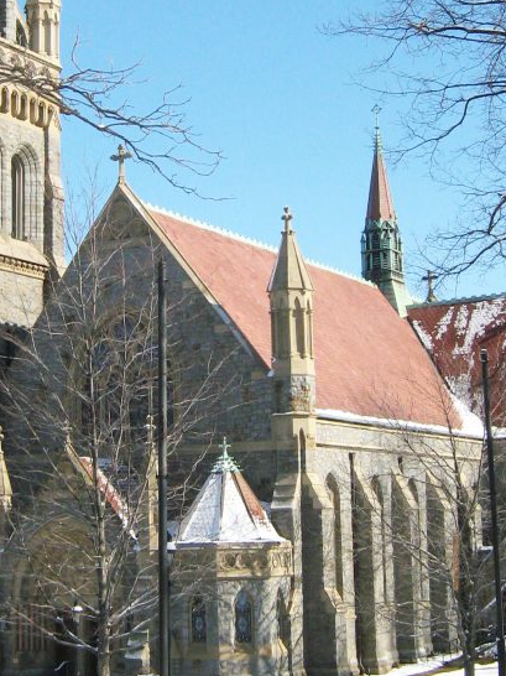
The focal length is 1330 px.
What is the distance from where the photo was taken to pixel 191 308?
3265cm

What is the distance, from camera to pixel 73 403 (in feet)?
108

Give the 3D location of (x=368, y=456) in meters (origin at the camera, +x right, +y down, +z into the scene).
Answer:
(2.98, 3.05, 35.06)

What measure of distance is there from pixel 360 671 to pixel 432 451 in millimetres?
5770

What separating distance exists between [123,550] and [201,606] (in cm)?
308

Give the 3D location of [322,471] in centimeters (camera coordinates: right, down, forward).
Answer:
(164, 315, 3216)

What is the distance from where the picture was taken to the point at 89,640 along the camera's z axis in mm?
33253

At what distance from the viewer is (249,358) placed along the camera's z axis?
105ft

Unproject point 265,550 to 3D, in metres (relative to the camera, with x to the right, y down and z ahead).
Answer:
(0.25, 4.54, 29.08)

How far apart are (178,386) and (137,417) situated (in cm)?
172

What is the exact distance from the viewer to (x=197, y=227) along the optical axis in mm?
36497

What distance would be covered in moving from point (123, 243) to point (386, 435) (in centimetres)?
885

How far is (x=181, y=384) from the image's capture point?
1286 inches

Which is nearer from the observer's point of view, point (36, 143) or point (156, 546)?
point (156, 546)

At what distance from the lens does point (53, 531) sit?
1219 inches

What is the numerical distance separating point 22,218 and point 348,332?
10090 millimetres

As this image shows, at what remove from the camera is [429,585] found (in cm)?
3728

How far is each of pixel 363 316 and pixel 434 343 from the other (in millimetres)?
4490

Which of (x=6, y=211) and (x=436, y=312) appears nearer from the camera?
(x=6, y=211)

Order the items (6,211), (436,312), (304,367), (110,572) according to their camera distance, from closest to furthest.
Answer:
(110,572) < (304,367) < (6,211) < (436,312)

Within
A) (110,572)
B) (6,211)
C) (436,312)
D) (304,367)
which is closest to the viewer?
(110,572)

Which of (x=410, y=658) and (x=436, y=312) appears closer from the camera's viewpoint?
(x=410, y=658)

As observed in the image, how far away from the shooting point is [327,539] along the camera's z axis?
30.8 m
